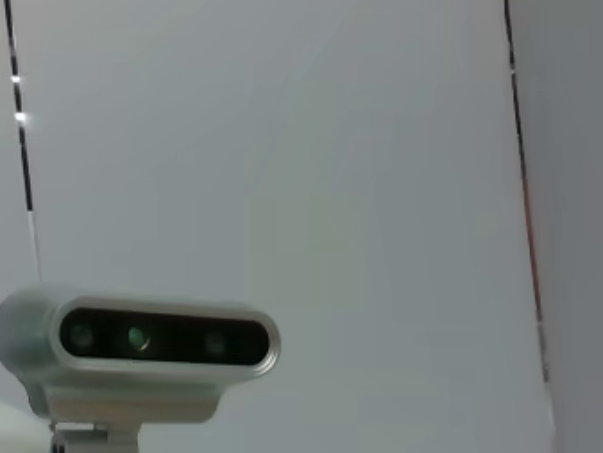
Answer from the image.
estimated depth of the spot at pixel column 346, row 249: 86.3 cm.
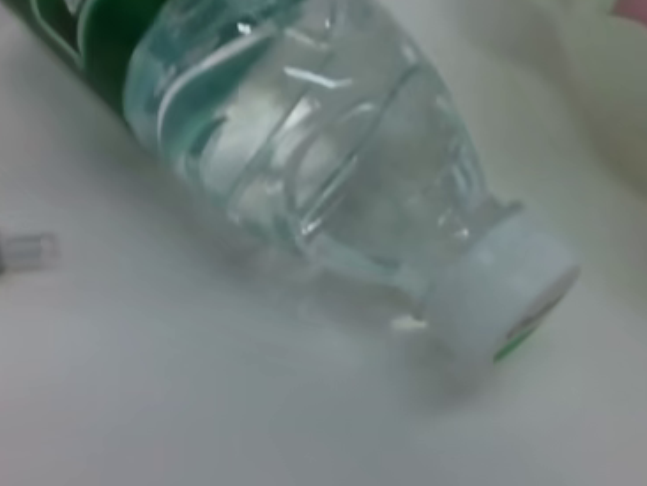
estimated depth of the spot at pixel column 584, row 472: 23.5 cm.
